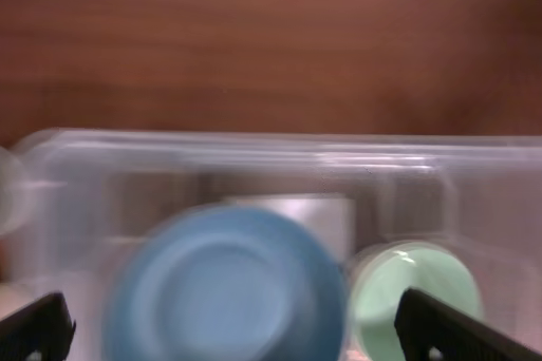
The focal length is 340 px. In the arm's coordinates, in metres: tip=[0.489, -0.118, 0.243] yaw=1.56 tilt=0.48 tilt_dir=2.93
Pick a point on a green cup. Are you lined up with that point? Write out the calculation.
Green cup: at (409, 265)
Where the gripper would land: (211, 230)
Gap right in the image ≈ 0.198 m
Gap up in the image ≈ -0.040 m
Image right, in the arm's axes = (cos(yaw), sin(yaw)) = (cos(1.56), sin(1.56)) = (0.011, 1.000)
Image up, in the arm's axes = (-sin(yaw), cos(yaw)) = (-1.000, 0.011)
Move = gap right · image right + gap up · image up = 0.198 · (0.011, 1.000) + (-0.040) · (-1.000, 0.011) = (0.042, 0.198) m
Target = tip + move = (0.489, -0.118) + (0.042, 0.198) = (0.531, 0.080) m
Length of the move = √(0.042² + 0.198²) = 0.202 m
Lined up (within 0.02 m)? 0.202 ≥ 0.02, so no
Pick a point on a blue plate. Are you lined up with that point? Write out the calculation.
Blue plate: at (226, 306)
Where the gripper would land: (211, 230)
Gap right in the image ≈ 0.016 m
Gap up in the image ≈ -0.076 m
Image right, in the arm's axes = (cos(yaw), sin(yaw)) = (cos(1.56), sin(1.56)) = (0.011, 1.000)
Image up, in the arm's axes = (-sin(yaw), cos(yaw)) = (-1.000, 0.011)
Move = gap right · image right + gap up · image up = 0.016 · (0.011, 1.000) + (-0.076) · (-1.000, 0.011) = (0.076, 0.015) m
Target = tip + move = (0.489, -0.118) + (0.076, 0.015) = (0.565, -0.103) m
Length of the move = √(0.076² + 0.015²) = 0.077 m
Lined up (within 0.02 m)? 0.077 ≥ 0.02, so no
